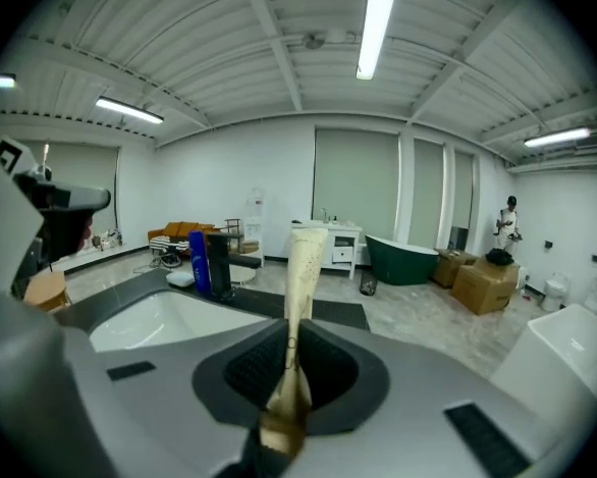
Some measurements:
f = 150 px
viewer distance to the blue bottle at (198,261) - 0.4 metres
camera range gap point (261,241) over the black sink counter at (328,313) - 2.2 metres
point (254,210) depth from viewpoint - 2.5 metres
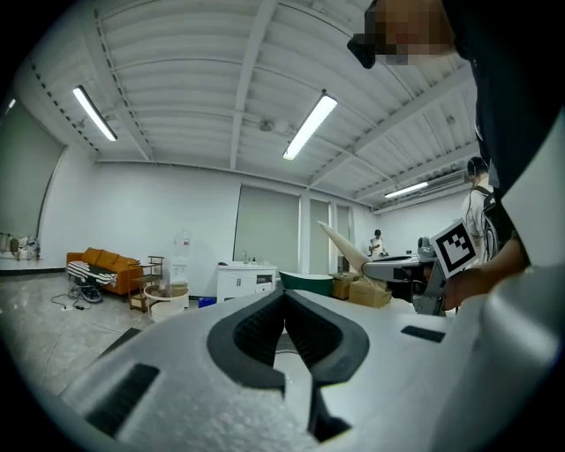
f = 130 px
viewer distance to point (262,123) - 1.4 metres
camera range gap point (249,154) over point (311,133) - 1.0 metres
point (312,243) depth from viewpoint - 3.6 metres
